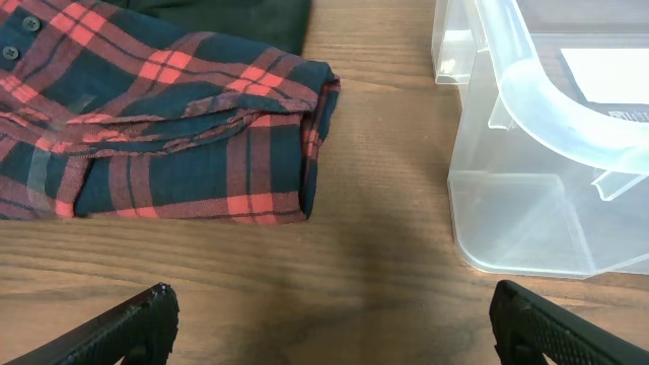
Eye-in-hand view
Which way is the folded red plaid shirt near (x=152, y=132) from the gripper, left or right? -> left
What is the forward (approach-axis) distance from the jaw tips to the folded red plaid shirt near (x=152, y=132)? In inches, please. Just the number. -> 5.4
